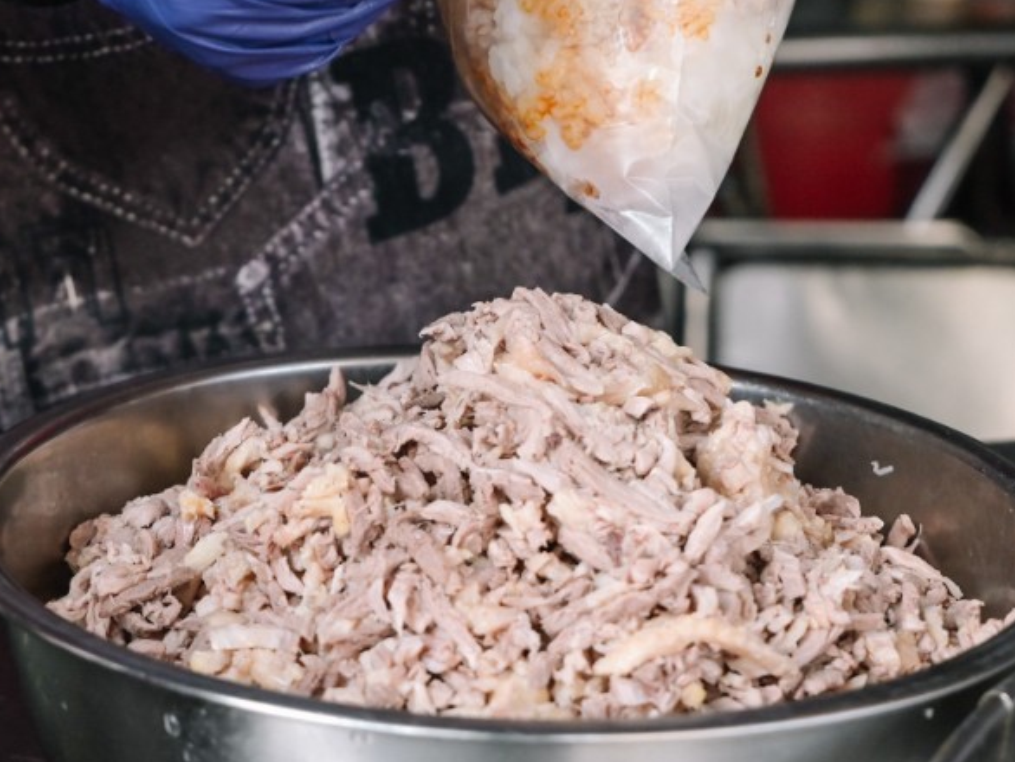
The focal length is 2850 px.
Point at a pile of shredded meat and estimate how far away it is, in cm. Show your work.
Pixel: (517, 542)
Opposite edges: (77, 534), (1014, 615)
Apparent span = √((1014 − 77)² + (615 − 534)²) = 940 px
True span ≈ 29.6 cm
Distance from the camera = focal length × true span ÷ apparent span = 2850 × 29.6 ÷ 940 = 89.7 cm
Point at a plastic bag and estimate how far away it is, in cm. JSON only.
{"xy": [612, 32], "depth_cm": 96.9}
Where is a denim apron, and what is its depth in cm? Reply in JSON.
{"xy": [198, 236], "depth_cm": 120.5}
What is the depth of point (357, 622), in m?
0.86
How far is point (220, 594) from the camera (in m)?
0.90
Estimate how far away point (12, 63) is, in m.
1.18
